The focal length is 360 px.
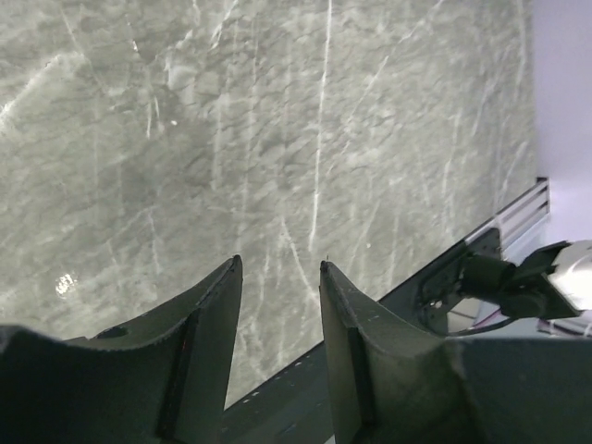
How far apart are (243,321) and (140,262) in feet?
0.361

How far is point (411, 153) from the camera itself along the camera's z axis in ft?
1.418

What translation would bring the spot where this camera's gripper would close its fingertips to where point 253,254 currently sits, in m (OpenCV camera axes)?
(-0.031, 0.010, 0.179)

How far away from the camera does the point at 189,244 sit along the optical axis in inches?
11.49

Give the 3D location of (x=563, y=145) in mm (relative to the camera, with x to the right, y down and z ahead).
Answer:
(462, -135, 615)

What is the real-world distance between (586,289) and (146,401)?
45.5cm

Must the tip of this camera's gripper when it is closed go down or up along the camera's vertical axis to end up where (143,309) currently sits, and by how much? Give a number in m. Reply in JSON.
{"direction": "down", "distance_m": 0.048}

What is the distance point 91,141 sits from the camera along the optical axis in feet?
0.794

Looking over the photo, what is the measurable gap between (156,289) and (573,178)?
2.304 ft

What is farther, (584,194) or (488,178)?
(584,194)

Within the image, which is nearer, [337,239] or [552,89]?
[337,239]

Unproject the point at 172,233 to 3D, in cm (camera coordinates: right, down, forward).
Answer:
(-9.5, 0.7, 28.3)

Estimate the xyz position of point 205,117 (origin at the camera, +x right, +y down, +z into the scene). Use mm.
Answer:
(-70, -84, 284)

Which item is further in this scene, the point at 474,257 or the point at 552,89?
the point at 552,89

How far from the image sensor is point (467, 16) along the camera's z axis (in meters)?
0.458

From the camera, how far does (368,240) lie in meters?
0.411

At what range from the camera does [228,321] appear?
0.395ft

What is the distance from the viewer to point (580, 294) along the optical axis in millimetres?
378

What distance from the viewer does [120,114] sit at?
0.820 feet

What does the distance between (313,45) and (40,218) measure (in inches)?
10.35

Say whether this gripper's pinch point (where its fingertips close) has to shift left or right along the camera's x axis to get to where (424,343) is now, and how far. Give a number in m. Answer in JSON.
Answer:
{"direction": "right", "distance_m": 0.030}

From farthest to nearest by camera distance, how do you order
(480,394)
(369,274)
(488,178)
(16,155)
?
1. (488,178)
2. (369,274)
3. (16,155)
4. (480,394)

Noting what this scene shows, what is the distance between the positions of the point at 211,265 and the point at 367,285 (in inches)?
7.74

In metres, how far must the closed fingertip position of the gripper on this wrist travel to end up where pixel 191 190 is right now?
0.163

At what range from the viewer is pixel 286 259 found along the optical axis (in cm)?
35.0

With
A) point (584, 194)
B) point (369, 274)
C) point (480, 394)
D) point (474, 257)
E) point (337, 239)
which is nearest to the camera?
point (480, 394)
